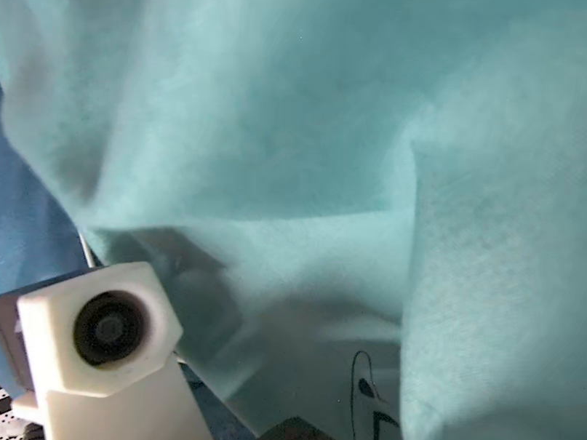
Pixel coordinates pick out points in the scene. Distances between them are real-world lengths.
Q: distance point (185, 398) and point (31, 348)
A rough figure will do. Reply in plain English.
A: The 3D distance between point (185, 398) and point (31, 348) comes to 4cm.
Q: How far from the camera would you say point (31, 348) is? A rough figure will do. Reply in plain English.
A: The z-distance from the camera to point (31, 348) is 15cm.
Q: Compute the depth of point (44, 326) in camera coordinates. A rough figure will do. Reply in plain English.
A: Measured from the camera, point (44, 326) is 14cm away.
Q: Say how far point (10, 196) is from point (44, 326). A rough figure will do. Reply in plain English.
A: Measured point to point, point (10, 196) and point (44, 326) are 21cm apart.
Q: So how far away from us is point (176, 326) in this picture? A rough figure will do. Reply in plain English.
A: The estimated depth of point (176, 326) from the camera is 16cm.
